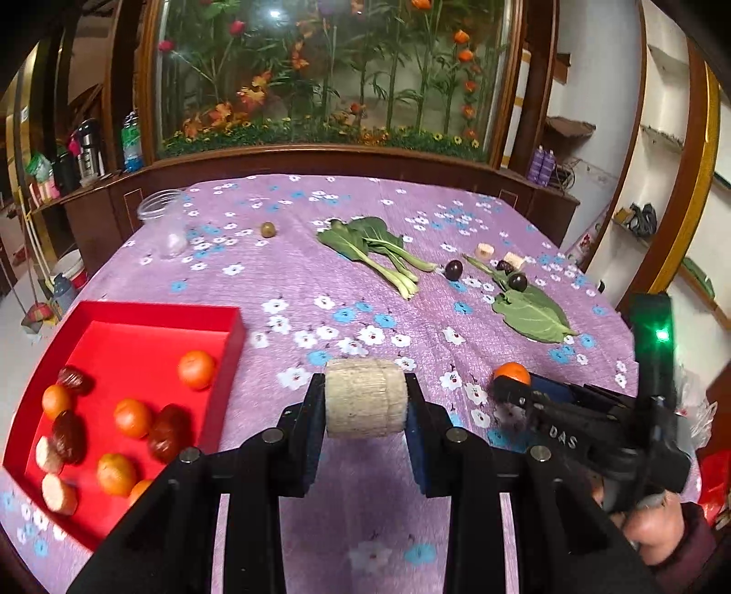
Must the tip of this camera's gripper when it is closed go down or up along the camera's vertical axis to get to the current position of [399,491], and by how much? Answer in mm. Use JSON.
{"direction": "down", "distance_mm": 88}

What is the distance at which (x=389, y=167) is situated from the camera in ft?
3.924

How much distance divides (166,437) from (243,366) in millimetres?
96

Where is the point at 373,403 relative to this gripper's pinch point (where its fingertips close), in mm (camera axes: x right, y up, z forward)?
(3, 0, -34)

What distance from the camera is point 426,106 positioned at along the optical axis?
1.103m

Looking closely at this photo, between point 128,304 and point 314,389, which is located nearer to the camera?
point 314,389

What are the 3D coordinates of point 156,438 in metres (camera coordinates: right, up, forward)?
(-0.139, -0.087, 0.133)

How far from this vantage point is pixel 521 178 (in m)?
1.250

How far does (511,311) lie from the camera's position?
31.1cm

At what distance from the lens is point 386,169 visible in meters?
1.200

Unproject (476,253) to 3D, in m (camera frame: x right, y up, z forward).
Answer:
(0.176, 0.085, 0.413)

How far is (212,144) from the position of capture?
1.009 metres

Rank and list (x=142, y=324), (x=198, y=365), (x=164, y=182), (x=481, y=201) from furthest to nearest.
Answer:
1. (x=164, y=182)
2. (x=481, y=201)
3. (x=142, y=324)
4. (x=198, y=365)

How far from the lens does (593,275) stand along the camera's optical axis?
107.1 cm

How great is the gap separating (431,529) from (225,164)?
139.4 centimetres

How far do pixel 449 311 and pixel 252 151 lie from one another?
1.165 m

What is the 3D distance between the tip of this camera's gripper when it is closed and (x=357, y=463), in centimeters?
8.3

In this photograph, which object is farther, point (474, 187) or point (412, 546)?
point (474, 187)

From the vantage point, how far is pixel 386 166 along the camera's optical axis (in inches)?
46.92

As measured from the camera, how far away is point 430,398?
219mm

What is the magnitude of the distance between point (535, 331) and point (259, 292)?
325 mm

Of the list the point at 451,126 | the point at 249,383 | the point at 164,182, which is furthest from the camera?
the point at 451,126

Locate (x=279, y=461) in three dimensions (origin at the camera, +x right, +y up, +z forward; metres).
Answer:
(-0.025, -0.044, 0.070)

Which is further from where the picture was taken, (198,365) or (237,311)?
(237,311)

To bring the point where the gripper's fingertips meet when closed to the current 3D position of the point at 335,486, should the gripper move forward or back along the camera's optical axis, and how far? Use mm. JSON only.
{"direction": "forward", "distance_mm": 27}

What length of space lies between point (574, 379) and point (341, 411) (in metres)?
0.285

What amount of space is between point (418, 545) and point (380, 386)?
12.8 cm
